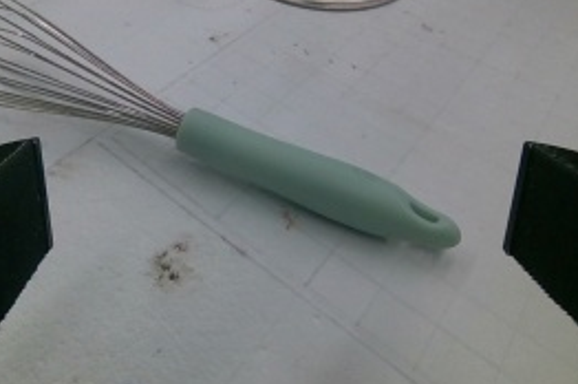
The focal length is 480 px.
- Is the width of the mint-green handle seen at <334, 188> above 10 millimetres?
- Yes
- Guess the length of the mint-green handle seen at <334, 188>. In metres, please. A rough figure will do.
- I'd guess 0.12 metres.
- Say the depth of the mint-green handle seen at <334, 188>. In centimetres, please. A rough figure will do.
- The depth is 20 centimetres.
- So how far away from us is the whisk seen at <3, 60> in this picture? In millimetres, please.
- Estimated at 275 millimetres.
